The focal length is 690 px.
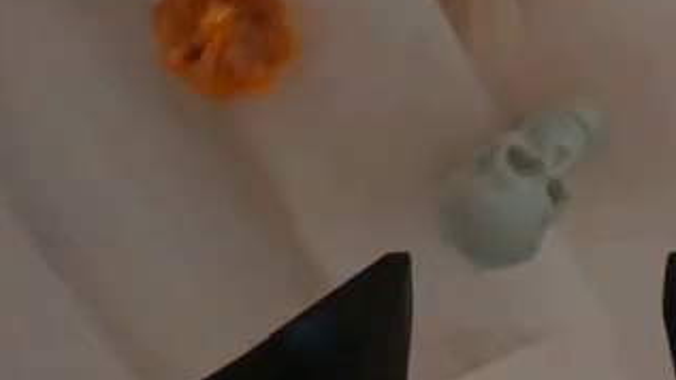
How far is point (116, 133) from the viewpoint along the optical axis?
0.137 m

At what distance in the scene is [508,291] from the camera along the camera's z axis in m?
0.134

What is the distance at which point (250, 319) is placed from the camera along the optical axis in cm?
14.5

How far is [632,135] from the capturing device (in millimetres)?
120

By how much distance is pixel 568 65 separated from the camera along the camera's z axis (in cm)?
11.8

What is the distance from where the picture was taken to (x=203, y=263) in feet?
0.468

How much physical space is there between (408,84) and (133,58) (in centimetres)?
4.9

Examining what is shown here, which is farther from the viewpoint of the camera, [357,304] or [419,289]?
[419,289]

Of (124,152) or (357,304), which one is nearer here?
(357,304)

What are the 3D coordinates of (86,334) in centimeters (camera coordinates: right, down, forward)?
(-4.9, 2.8, 15.2)

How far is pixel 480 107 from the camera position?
0.123 meters

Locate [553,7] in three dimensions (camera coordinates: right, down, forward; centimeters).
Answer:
(3.7, -3.2, 11.5)

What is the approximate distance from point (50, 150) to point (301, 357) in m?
0.086

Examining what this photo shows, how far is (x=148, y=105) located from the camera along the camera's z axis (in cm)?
13.4

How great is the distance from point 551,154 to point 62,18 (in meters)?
0.089

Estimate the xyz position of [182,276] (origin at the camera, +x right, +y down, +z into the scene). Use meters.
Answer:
(-0.029, 0.017, 0.144)

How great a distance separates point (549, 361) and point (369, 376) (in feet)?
0.229

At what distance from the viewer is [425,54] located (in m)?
0.122
